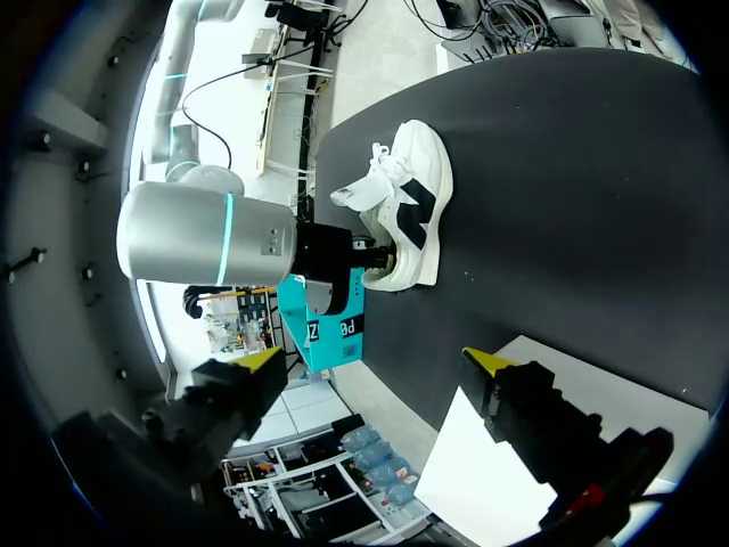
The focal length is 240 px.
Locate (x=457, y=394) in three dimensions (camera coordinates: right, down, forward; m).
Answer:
(0.086, 0.126, 0.202)

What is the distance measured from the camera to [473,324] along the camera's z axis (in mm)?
344

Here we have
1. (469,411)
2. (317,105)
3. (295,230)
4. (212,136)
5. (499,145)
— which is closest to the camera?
(469,411)

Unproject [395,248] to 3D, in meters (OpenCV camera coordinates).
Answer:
(0.040, -0.029, 0.372)

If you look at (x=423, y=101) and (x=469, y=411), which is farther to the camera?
(x=423, y=101)

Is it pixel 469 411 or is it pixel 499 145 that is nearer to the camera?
pixel 469 411

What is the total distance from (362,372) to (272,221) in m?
2.444

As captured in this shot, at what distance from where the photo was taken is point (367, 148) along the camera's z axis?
533mm

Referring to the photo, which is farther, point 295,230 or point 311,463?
point 311,463

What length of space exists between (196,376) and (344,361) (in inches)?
24.61

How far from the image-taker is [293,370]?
3.318m

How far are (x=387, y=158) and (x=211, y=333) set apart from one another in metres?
3.803

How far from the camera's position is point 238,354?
10.810 ft

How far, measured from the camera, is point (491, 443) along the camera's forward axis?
0.162 metres

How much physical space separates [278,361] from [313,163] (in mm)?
3308

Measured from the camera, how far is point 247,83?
229.2 centimetres

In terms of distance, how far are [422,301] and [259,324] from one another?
10.157 feet

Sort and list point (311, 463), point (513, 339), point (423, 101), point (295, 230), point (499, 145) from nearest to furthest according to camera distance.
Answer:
point (295, 230) → point (499, 145) → point (513, 339) → point (423, 101) → point (311, 463)

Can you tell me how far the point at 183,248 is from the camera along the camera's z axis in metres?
0.160

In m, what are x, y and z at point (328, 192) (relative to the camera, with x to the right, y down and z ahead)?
(-0.135, -0.248, 0.751)

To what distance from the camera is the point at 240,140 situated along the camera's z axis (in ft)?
8.367

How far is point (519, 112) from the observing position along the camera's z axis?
0.222m

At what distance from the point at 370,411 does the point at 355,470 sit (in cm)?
76.9
